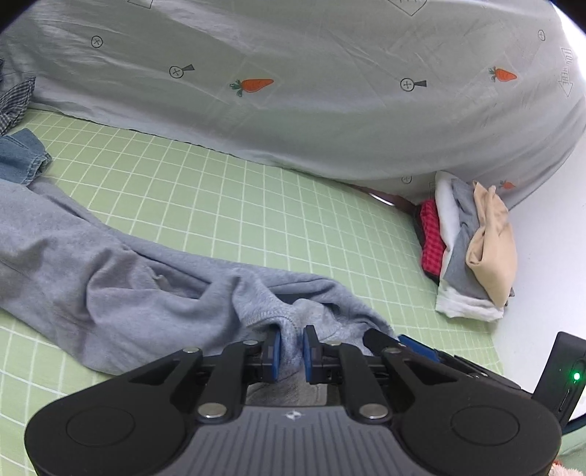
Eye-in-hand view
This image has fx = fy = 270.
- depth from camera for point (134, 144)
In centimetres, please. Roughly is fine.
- The camera is 39 centimetres from point (134, 144).
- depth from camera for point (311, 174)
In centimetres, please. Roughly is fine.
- The camera is 58 centimetres from point (311, 174).
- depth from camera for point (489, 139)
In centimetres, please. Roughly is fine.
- The camera is 45 centimetres from point (489, 139).
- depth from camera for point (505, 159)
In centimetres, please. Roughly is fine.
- The camera is 50 centimetres from point (505, 159).
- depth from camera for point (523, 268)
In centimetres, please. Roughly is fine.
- The camera is 56 centimetres from point (523, 268).
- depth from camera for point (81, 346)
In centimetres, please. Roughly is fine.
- The camera is 19 centimetres from point (81, 346).
